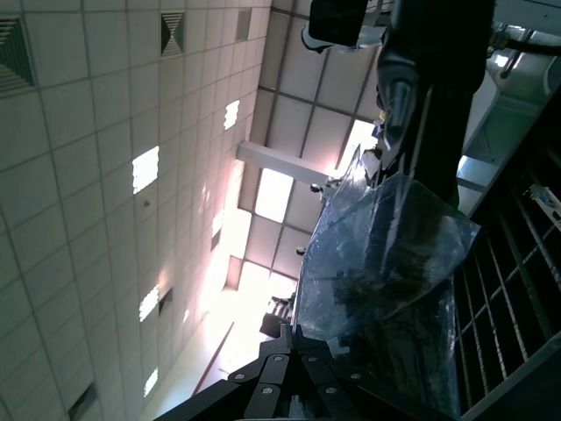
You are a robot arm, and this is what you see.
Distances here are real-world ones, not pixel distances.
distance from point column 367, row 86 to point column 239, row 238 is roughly 12.7 feet
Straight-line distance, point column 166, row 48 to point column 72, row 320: 8.1 feet.
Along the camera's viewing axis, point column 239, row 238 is 23.7 feet out.
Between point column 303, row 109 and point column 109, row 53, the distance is 12.0 feet.
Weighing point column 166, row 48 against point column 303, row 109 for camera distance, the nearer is point column 166, row 48.
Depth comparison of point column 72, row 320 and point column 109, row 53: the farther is point column 72, row 320.
